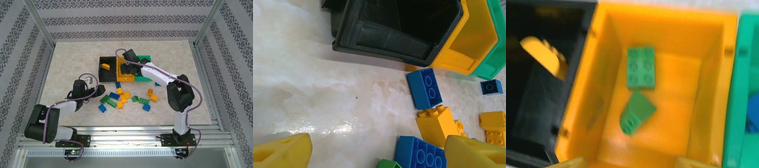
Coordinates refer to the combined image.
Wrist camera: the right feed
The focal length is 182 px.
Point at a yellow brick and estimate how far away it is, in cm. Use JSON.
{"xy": [544, 56], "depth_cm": 21.4}
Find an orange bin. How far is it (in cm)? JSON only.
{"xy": [662, 32], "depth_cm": 17.3}
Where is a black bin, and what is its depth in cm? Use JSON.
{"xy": [510, 124], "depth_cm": 23.0}
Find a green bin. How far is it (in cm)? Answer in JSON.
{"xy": [740, 101], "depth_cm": 12.8}
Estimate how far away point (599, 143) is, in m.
0.208
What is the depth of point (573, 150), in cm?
15.0
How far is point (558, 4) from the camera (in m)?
0.172
